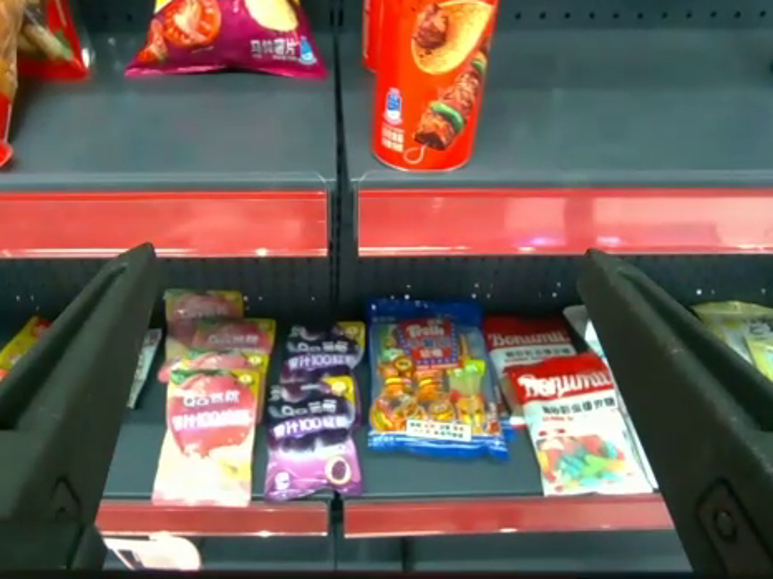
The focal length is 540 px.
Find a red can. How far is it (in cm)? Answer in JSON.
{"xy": [437, 30], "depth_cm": 28.1}
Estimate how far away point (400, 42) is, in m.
0.295
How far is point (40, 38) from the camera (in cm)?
44.5
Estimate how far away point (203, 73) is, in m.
0.468
